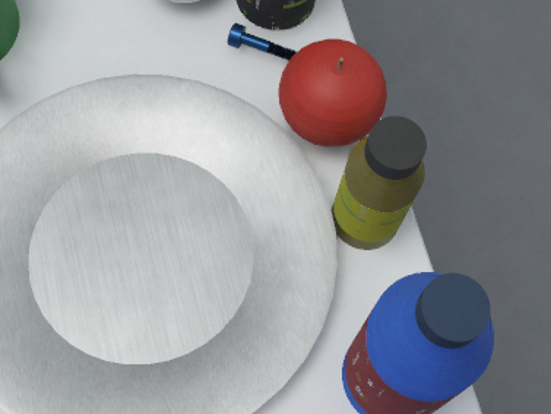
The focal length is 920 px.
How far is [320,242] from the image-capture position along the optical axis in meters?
0.537

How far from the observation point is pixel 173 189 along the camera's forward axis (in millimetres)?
555

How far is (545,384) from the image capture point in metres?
1.495

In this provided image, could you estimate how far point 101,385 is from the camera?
50.5 centimetres

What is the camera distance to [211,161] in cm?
56.1

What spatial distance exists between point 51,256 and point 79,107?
0.304 feet

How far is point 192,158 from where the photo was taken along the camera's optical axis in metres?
0.562

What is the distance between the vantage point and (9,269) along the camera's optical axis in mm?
527

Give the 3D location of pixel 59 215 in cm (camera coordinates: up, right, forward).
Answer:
(-0.5, -12.6, 54.4)

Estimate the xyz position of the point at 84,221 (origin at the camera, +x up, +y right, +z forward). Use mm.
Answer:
(-8, -112, 544)

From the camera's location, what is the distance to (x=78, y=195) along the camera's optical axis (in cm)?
54.9

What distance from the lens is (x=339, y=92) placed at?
524 mm

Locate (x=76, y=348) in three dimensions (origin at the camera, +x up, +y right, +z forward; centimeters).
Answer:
(-7.8, -11.0, 51.6)
